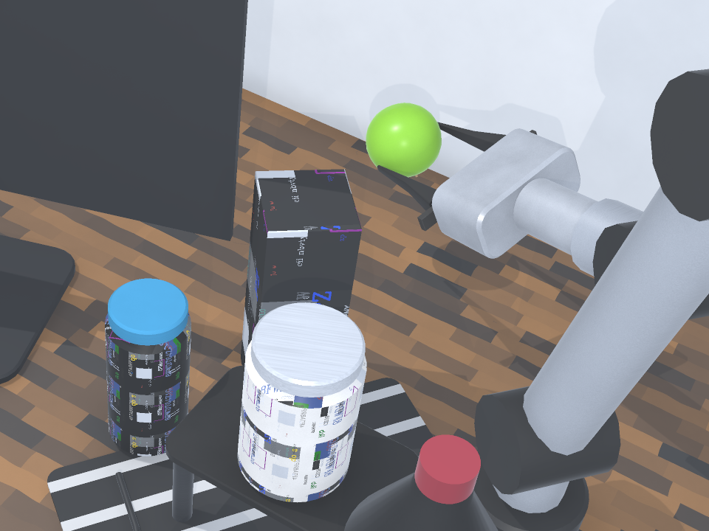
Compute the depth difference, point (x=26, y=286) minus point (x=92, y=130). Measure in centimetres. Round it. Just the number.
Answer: 17
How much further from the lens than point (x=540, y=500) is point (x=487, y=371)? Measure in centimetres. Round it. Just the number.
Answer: 16
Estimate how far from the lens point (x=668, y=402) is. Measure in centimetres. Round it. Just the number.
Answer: 104
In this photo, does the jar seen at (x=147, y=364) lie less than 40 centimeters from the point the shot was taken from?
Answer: no
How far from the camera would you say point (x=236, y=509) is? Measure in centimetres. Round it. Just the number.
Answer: 90
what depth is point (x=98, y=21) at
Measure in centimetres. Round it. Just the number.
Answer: 80
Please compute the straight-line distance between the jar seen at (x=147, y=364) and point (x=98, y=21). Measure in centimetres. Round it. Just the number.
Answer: 25
